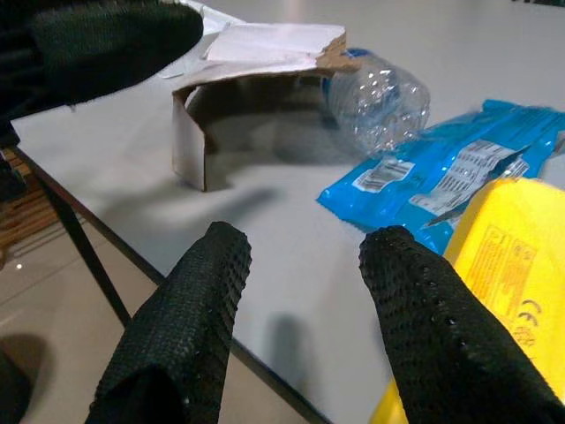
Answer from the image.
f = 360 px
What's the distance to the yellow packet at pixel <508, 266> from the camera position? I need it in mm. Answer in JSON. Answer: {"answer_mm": 115}
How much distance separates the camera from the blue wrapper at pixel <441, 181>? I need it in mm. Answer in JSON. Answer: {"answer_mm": 182}
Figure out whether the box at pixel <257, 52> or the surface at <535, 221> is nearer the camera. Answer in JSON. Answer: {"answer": "surface at <535, 221>"}
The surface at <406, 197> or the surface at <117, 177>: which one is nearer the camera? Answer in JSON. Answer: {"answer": "surface at <406, 197>"}
